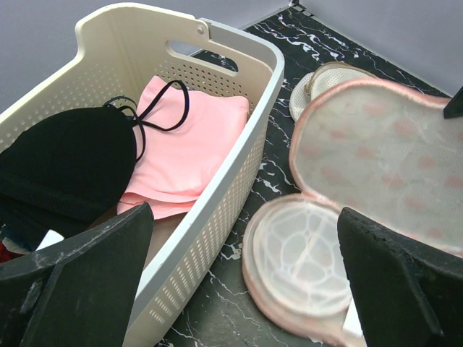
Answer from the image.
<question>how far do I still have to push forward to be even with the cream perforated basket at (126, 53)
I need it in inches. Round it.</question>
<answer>13 inches</answer>
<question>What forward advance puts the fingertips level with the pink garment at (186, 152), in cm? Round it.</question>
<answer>16 centimeters</answer>
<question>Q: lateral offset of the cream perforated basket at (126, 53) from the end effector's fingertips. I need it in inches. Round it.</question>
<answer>Left: 7 inches</answer>
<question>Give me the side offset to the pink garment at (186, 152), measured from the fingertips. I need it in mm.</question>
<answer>Left: 68 millimeters</answer>
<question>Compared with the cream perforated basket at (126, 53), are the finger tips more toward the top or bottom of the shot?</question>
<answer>Bottom</answer>
